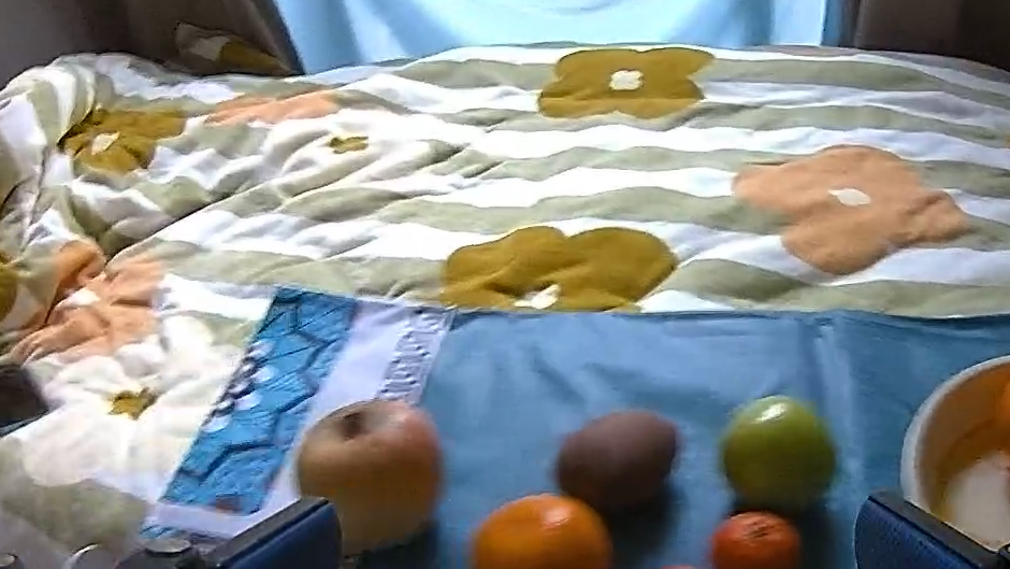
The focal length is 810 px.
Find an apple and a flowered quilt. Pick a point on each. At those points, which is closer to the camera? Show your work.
Apple: pixel (375, 460), depth: about 34.5 cm
Flowered quilt: pixel (113, 223), depth: about 101.6 cm
Compare the depths: 34.5 < 101.6
Closer: apple
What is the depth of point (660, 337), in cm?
49.4
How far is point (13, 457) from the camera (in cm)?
66.9
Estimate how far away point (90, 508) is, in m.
0.629
